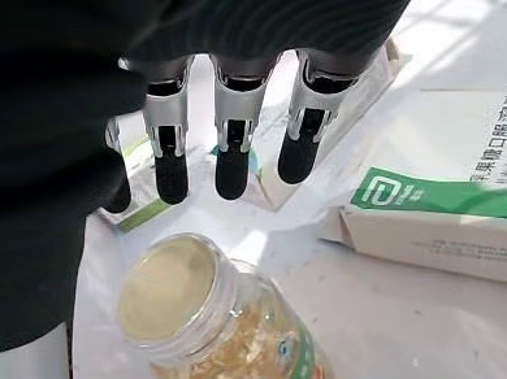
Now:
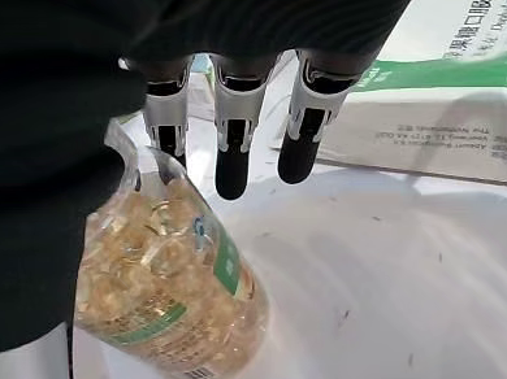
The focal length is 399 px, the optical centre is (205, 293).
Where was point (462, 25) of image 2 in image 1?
[486, 147]
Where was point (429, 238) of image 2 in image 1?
[465, 335]
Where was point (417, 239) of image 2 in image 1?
[455, 336]
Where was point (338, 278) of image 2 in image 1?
[385, 368]
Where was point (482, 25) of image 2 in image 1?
[505, 148]
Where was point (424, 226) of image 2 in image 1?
[460, 324]
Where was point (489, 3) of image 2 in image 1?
out of view
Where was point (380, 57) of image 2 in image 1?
[414, 174]
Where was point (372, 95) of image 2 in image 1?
[408, 214]
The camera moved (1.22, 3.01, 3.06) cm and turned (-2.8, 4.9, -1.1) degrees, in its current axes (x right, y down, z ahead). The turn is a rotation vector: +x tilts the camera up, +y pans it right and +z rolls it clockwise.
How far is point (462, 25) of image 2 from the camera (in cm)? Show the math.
In image 1: (486, 147)
Lens distortion: small
With the camera's turn undone = (486, 147) rotated by (2.8, -4.9, 1.1) degrees = (445, 138)
Disparity in y = 138 − 25 = 113 px
Pixels from centre = 138 − 293 = -155 px
Depth = (focal length × move down − pixels from centre × move ahead) / disparity = (399 × 3.01 − (-155) × 3.06) / 113 = (1200.99 − (-474.3)) / 113 = 1675.29 / 113 = 14.8 cm
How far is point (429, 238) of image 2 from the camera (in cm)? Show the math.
In image 1: (465, 335)
Lens distortion: small
With the camera's turn undone = (465, 335) rotated by (2.8, -4.9, 1.1) degrees = (417, 318)
Disparity in y = 318 − 238 = 80 px
Pixels from centre = 318 − 293 = 25 px
Depth = (focal length × move down − pixels from centre × move ahead) / disparity = (399 × 3.01 − 25 × 3.06) / 80 = (1200.99 − 76.5) / 80 = 1124.49 / 80 = 14.1 cm
